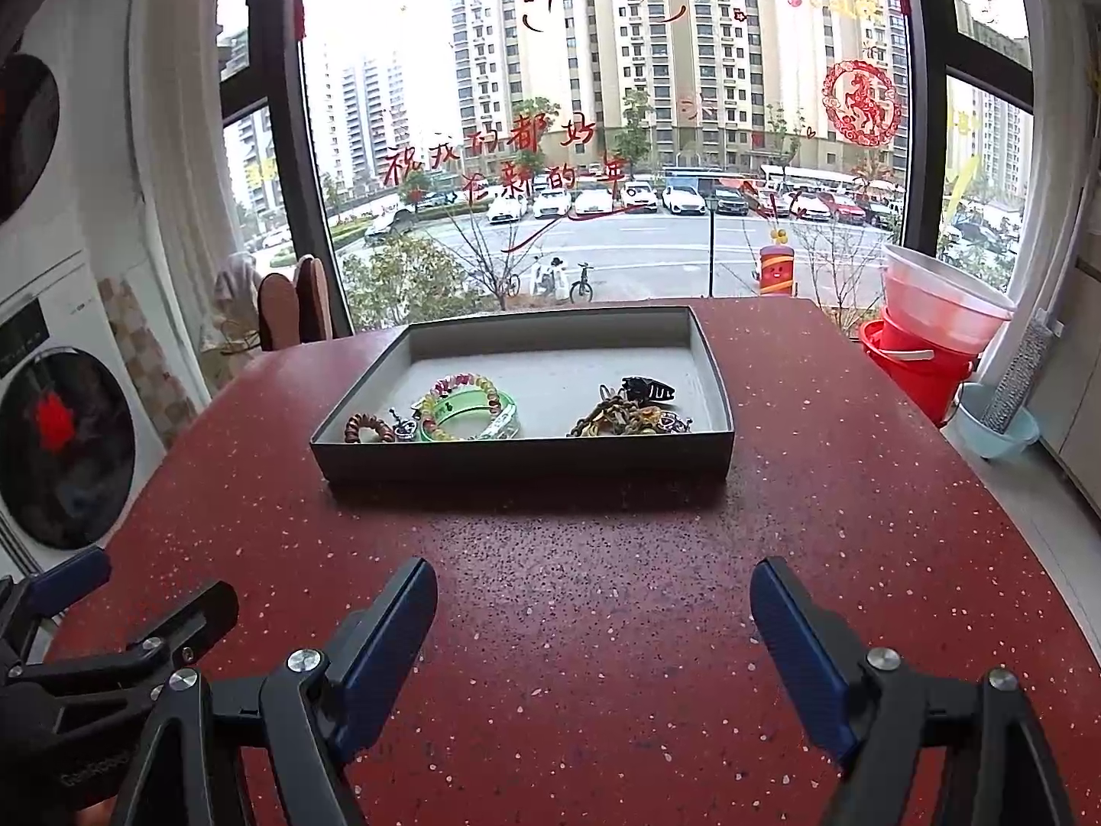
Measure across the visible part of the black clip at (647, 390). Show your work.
Actual span: about 4.1 cm
Endpoints: (621, 386), (674, 396)
Span in pixels = sqrt((674 - 621)^2 + (396 - 386)^2) = 54 px
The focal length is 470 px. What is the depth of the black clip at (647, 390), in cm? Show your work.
Distance from the camera = focal length * actual span / span in pixels = 470 * 4.1 / 54 = 35.7 cm
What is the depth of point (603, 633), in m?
0.213
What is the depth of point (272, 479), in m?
0.323
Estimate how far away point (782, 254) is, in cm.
114.2
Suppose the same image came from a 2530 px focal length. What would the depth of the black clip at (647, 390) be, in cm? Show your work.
Distance from the camera = focal length * actual span / span in pixels = 2530 * 4.1 / 54 = 192.1 cm
